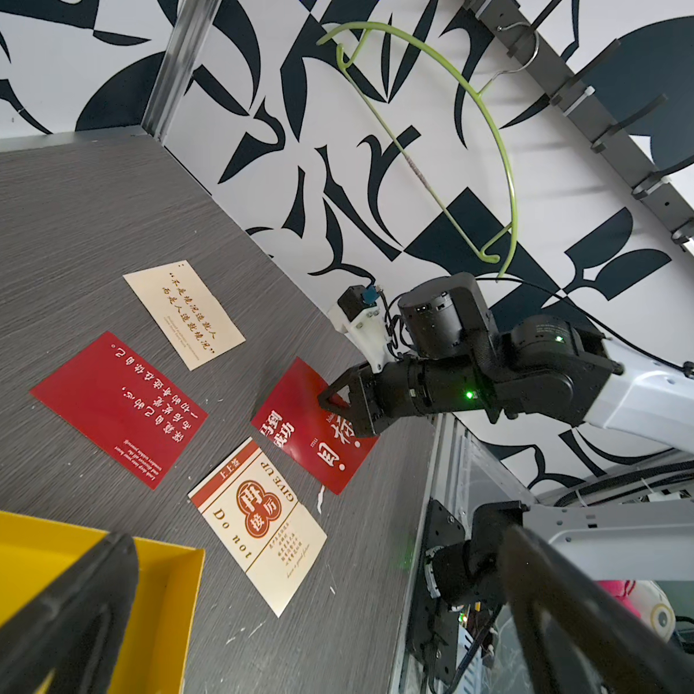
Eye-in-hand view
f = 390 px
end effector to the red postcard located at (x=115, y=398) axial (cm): 26.5
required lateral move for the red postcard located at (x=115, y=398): left
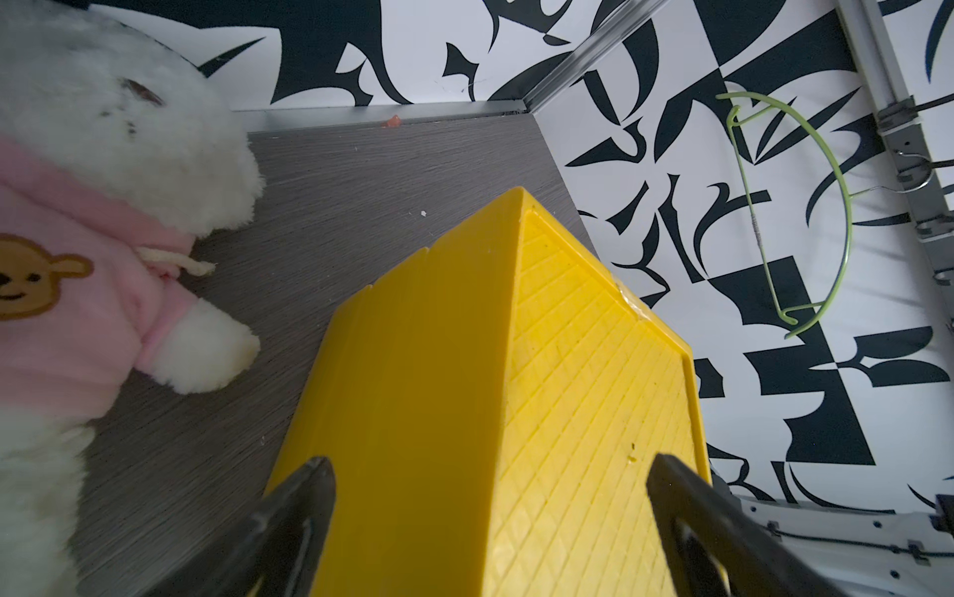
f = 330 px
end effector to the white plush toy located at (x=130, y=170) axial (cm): 10.1
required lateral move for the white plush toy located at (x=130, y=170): left
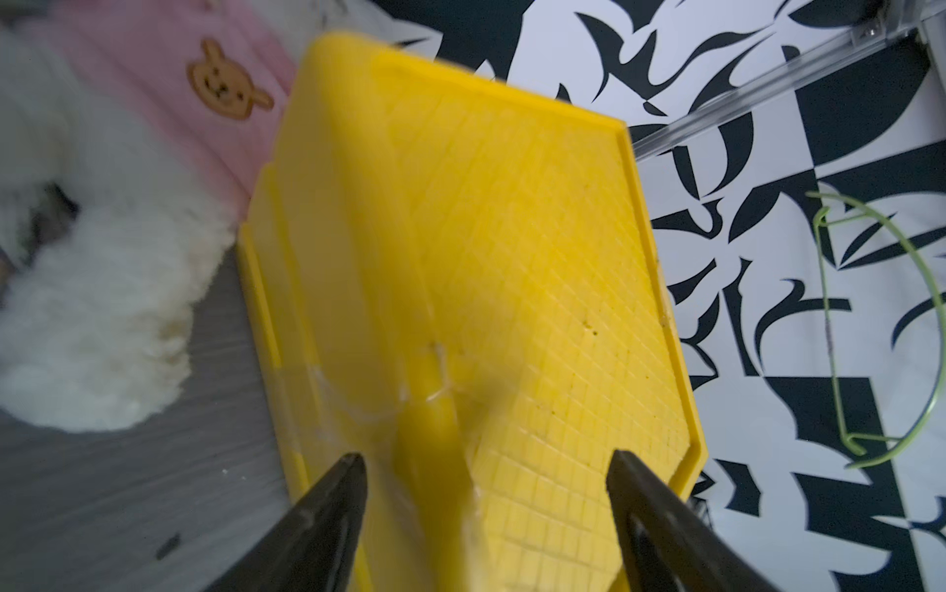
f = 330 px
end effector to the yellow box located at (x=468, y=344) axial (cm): 2.1
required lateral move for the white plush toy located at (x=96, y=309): left
